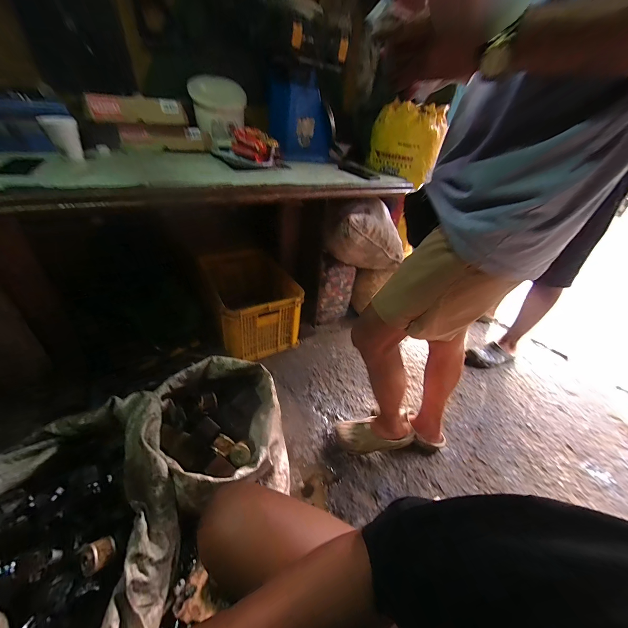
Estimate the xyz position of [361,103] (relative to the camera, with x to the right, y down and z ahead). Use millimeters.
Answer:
(244, -1087, 1434)

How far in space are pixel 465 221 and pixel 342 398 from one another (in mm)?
880

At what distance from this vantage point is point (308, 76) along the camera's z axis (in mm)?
1005

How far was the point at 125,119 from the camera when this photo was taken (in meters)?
0.889

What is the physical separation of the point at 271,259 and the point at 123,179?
712 millimetres

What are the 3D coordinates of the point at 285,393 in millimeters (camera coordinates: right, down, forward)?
(-118, 332, 1157)

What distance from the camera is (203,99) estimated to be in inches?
39.45

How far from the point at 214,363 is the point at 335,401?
0.521 meters

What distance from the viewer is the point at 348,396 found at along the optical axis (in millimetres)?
1180

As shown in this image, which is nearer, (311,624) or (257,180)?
(311,624)

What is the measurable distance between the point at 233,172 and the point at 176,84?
1.574 ft

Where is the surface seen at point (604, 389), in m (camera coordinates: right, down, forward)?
(1.320, 0.341, 1.266)

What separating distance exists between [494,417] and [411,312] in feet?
2.891

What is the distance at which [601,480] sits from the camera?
92.9 centimetres

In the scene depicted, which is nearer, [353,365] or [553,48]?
[553,48]

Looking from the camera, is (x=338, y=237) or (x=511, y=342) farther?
(x=511, y=342)

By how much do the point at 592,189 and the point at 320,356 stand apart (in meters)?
1.079

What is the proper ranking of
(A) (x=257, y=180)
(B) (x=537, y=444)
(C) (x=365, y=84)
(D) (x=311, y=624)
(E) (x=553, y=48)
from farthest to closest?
(C) (x=365, y=84) → (B) (x=537, y=444) → (A) (x=257, y=180) → (E) (x=553, y=48) → (D) (x=311, y=624)

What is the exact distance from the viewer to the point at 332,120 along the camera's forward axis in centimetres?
113.9

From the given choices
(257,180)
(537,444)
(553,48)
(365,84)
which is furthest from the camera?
(365,84)

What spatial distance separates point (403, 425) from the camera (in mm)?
957

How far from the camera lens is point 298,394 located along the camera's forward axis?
3.824ft

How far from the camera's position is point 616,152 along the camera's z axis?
0.374m
